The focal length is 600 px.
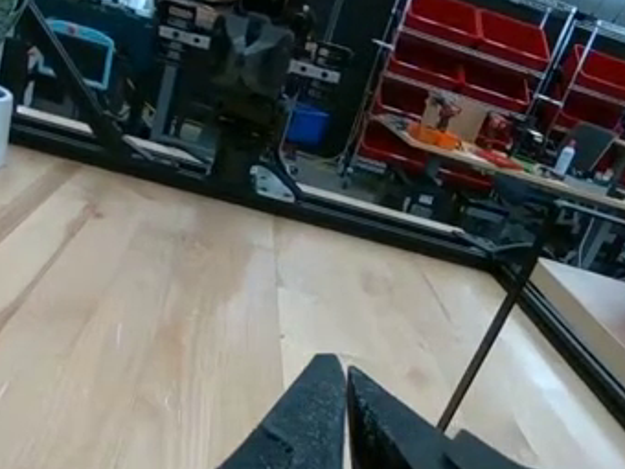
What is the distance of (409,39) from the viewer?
12.161 ft

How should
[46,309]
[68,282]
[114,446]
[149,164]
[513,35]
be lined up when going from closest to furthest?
[114,446] < [46,309] < [68,282] < [149,164] < [513,35]

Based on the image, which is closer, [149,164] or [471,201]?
[149,164]

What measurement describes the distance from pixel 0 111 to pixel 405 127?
2719mm

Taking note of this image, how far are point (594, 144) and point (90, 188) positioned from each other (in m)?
3.48

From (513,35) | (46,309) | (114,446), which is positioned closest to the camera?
(114,446)

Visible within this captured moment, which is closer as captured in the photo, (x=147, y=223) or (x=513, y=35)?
(x=147, y=223)

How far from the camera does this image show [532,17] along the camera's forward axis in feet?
12.98

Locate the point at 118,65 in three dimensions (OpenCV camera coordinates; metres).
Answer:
(-0.810, -0.702, 2.498)

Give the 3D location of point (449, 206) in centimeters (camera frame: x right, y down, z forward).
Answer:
(70.7, -13.9, 318.8)

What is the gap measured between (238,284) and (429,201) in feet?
8.87

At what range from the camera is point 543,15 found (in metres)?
3.95

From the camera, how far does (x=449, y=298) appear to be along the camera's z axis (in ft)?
2.16

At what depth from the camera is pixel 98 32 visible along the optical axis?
94.01 inches

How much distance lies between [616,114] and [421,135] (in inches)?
60.77

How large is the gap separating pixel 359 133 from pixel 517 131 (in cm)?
89.4

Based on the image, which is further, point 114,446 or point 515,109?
point 515,109

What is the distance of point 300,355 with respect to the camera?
0.45 metres

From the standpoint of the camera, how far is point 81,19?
94.66 inches

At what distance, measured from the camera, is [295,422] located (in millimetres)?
76

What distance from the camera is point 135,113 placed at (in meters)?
2.70

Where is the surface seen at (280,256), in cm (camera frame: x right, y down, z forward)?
(-3.4, 2.3, 62.2)

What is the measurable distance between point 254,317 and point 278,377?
8.0cm
